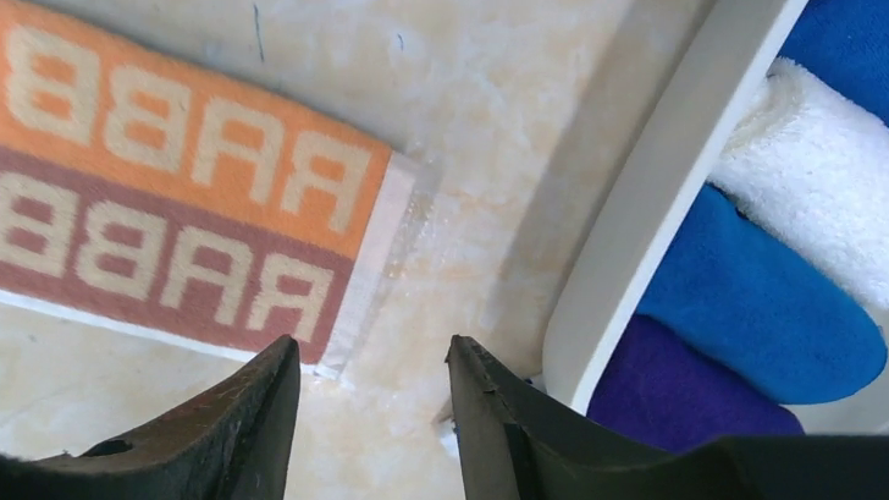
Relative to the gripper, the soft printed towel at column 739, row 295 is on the right.
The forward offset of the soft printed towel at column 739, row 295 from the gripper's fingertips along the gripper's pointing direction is 65 mm.
